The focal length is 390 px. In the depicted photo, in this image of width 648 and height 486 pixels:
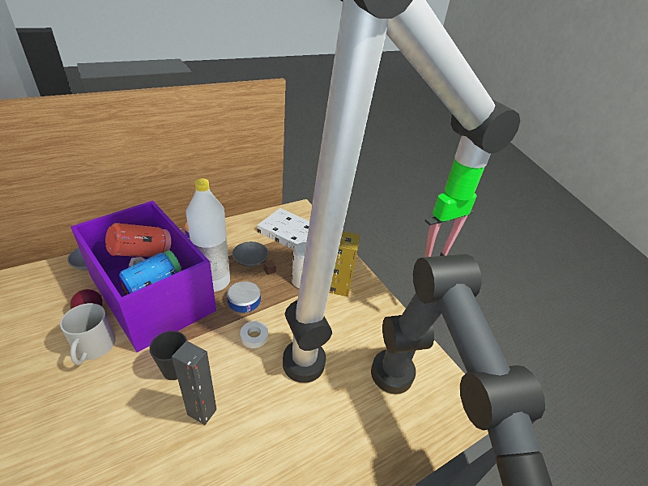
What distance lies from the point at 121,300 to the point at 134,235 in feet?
0.62

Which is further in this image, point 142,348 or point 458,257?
point 142,348

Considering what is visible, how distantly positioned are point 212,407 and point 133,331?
0.792 feet

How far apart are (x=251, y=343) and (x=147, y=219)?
45.3 centimetres

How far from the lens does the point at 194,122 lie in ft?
4.19

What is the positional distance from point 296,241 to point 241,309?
29.4cm

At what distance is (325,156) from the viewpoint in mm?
546

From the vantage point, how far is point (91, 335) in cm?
81.0

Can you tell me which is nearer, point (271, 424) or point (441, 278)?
point (441, 278)

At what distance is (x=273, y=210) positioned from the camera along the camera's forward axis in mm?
1347

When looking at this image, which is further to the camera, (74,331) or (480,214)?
(480,214)

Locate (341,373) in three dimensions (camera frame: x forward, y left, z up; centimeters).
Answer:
(88.1, -4.0, -29.6)

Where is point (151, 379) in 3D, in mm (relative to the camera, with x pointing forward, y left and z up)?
(827, 370, -292)

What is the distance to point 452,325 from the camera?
58.1 centimetres

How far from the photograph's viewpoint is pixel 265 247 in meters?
1.15

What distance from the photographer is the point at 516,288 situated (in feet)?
7.10

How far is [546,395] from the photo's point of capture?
166.2 centimetres
